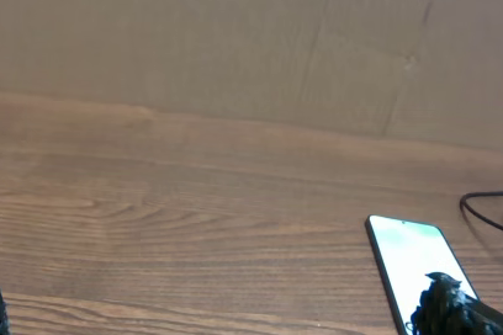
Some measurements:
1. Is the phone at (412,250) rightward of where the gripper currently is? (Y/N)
Y
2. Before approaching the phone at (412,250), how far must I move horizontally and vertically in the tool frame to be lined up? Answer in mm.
Move the gripper 202 millimetres right and 167 millimetres down.
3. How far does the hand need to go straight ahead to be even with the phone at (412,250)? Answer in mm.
236 millimetres ahead.
